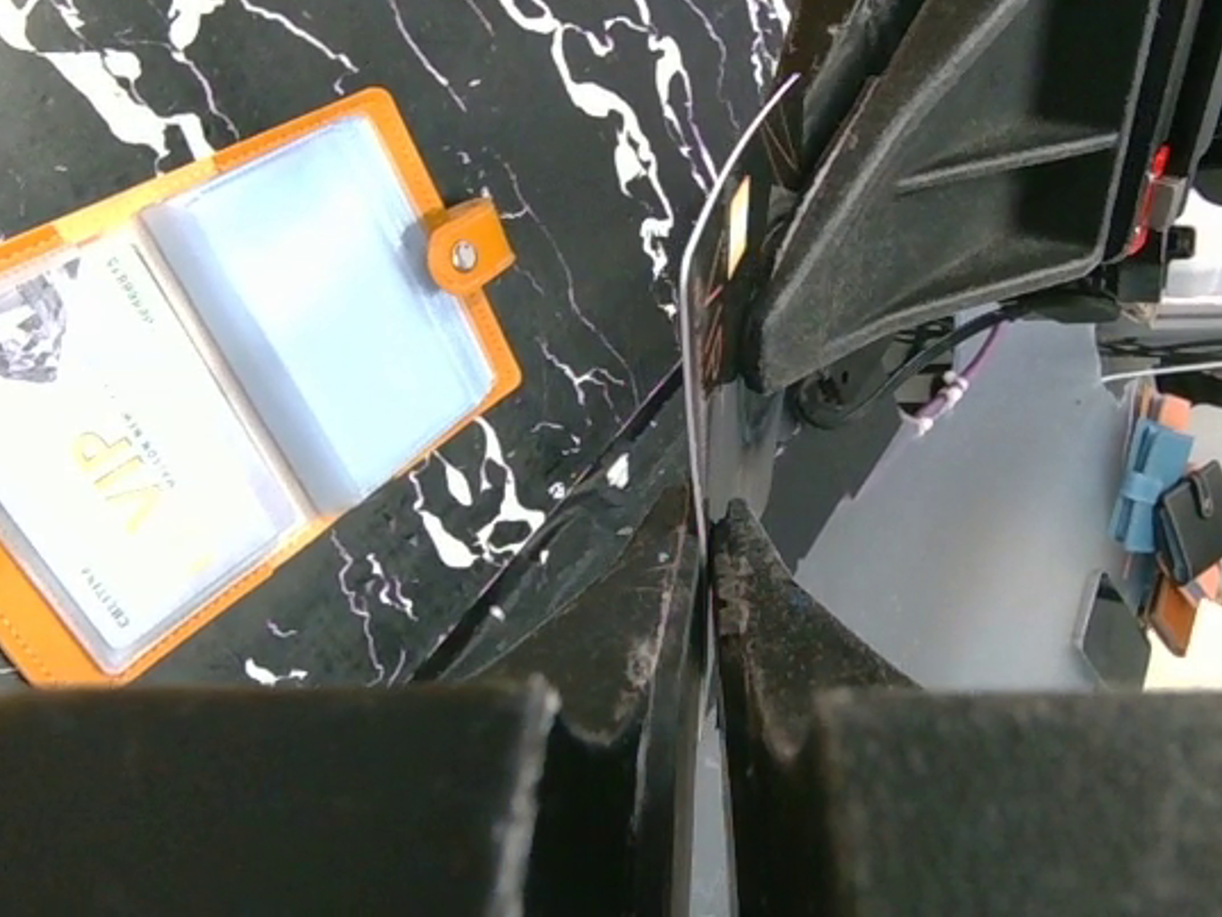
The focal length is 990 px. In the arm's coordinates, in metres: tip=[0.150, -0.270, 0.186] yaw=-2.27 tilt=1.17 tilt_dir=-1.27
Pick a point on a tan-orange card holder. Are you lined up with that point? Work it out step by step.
Tan-orange card holder: pixel (117, 406)
Going straight down, the gripper lands at: (209, 453)
Offset right in the picture ≈ -0.021 m
Offset up in the picture ≈ 0.012 m
Picture right, in the arm's axes = (cos(yaw), sin(yaw)) = (cos(-2.27), sin(-2.27)) = (-0.644, -0.765)
Picture up, in the arm's axes = (-sin(yaw), cos(yaw)) = (0.765, -0.644)
Move = offset right × picture right + offset up × picture up = -0.021 × (-0.644, -0.765) + 0.012 × (0.765, -0.644) = (0.023, 0.008) m
Goal = tip + move = (0.150, -0.270) + (0.023, 0.008) = (0.173, -0.262) m
Distance to move = √(0.023² + 0.008²) = 0.024 m
Lined up (within 0.02 m)? 0.024 ≥ 0.02, so no
